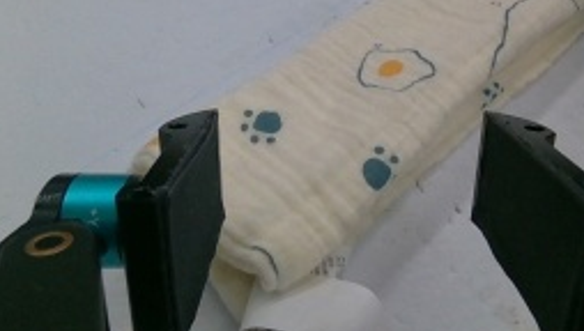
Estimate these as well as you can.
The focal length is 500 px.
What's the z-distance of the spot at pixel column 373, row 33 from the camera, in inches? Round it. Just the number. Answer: 8
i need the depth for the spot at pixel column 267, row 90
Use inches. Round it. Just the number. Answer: 7
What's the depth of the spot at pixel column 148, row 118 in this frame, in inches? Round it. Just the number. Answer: 8
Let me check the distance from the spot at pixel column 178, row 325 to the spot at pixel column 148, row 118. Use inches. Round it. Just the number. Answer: 5
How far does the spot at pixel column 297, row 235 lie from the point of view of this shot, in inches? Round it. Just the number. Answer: 6
